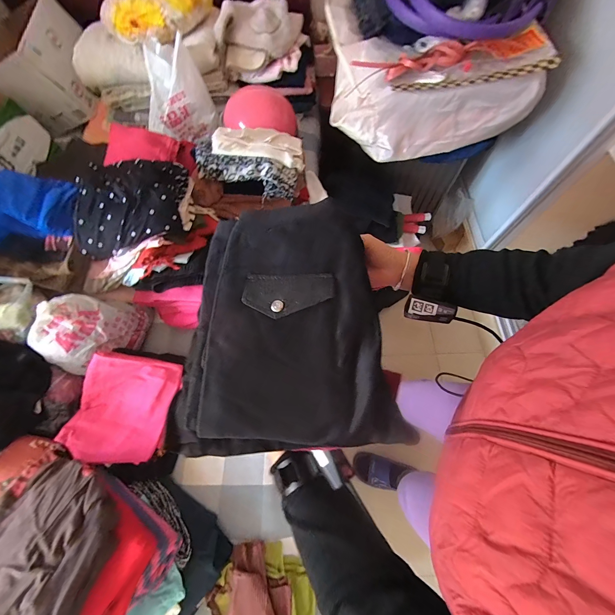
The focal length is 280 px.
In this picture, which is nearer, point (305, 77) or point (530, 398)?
point (530, 398)

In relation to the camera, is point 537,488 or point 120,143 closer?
point 537,488

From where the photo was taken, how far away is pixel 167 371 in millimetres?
705

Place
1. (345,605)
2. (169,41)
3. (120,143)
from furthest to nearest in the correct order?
(169,41), (120,143), (345,605)

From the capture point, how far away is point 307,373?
0.310 meters

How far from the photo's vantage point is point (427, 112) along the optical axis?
76.6 centimetres

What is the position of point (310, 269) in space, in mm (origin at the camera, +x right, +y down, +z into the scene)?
(4, -48, 343)

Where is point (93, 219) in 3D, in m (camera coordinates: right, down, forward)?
(-0.495, -0.205, 0.638)

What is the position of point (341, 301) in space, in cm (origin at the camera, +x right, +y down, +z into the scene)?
(4.0, -0.7, 32.6)

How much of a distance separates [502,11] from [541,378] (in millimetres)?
970

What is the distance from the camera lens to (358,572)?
0.882ft

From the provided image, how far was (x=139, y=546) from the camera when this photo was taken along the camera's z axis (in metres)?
0.499

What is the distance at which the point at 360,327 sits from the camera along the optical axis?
32.1 cm

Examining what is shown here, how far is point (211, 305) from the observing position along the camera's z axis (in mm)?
341

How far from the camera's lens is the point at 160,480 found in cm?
63.2

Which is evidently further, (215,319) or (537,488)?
(215,319)

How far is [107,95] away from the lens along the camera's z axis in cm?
104.1

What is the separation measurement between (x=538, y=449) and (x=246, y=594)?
625 millimetres

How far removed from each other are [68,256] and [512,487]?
35.62 inches

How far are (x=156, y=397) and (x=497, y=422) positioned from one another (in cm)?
72.4

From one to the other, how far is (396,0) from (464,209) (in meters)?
0.819

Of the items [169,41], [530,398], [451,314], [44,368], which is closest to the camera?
[530,398]

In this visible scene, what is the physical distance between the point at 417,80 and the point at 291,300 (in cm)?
78.6
